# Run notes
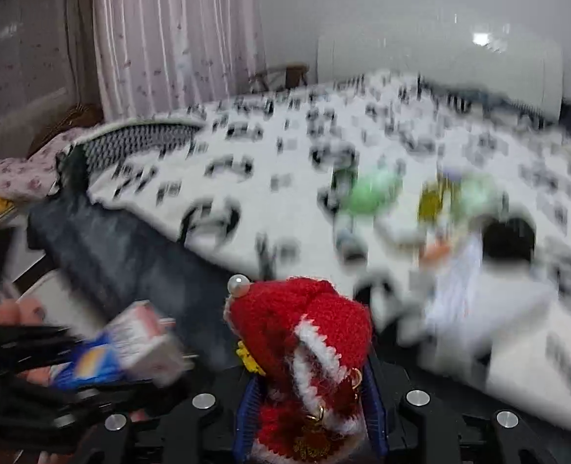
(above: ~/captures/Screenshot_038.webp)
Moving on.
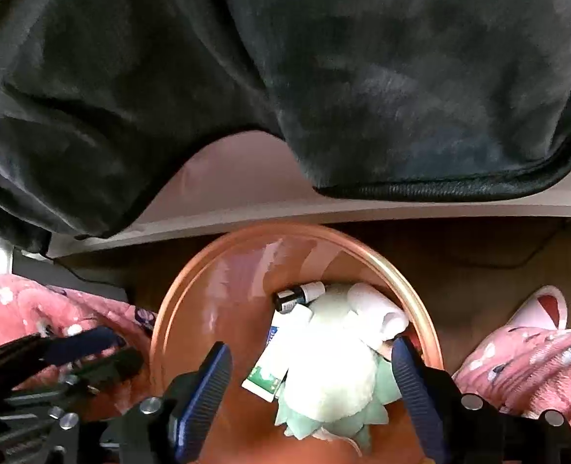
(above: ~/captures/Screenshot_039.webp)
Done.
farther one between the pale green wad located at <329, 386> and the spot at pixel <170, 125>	pale green wad located at <329, 386>
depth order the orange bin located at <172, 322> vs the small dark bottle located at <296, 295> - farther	small dark bottle
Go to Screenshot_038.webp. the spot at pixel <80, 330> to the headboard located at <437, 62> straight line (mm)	2247
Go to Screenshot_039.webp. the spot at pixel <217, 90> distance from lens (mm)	146
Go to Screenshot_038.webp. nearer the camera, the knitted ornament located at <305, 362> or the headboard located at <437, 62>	knitted ornament
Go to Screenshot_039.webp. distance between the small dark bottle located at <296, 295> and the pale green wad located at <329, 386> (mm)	116
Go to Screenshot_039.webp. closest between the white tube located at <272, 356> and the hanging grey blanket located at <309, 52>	hanging grey blanket
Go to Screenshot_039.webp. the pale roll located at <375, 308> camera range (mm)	258
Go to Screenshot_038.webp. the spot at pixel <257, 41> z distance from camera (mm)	2297
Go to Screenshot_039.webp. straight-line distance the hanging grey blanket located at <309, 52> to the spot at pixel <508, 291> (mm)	420
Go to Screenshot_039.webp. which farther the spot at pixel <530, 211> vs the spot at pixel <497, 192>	spot at pixel <530, 211>
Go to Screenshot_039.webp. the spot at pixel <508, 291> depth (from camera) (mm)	333
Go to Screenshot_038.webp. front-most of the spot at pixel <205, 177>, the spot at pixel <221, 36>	spot at pixel <205, 177>
